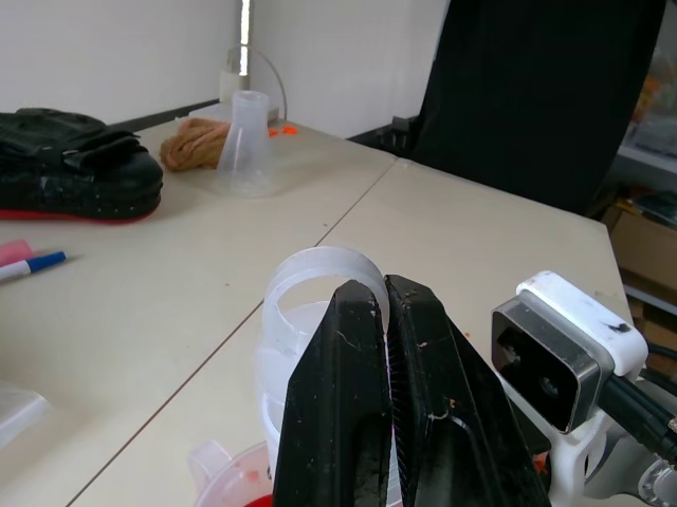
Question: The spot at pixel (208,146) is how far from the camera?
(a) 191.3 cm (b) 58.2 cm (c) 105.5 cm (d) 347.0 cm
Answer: (b) 58.2 cm

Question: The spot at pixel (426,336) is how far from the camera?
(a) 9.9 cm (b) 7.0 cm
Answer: (b) 7.0 cm

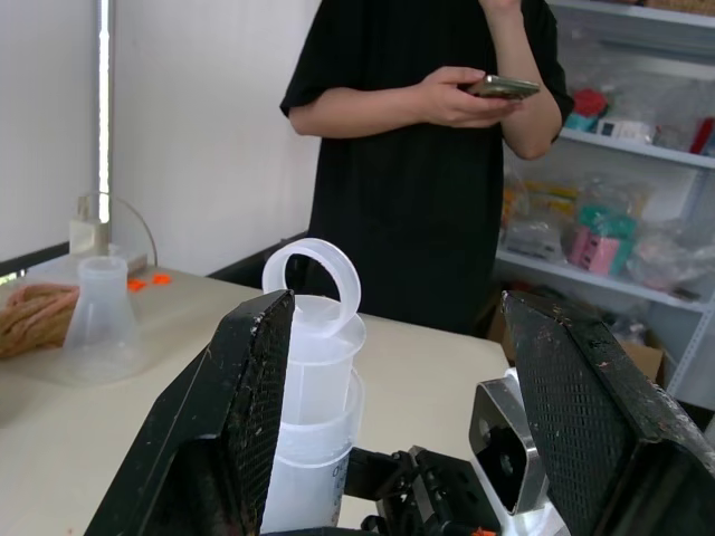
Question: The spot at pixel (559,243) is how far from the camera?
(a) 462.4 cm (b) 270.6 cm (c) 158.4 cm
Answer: (c) 158.4 cm

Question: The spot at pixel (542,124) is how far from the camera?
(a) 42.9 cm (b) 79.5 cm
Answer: (b) 79.5 cm

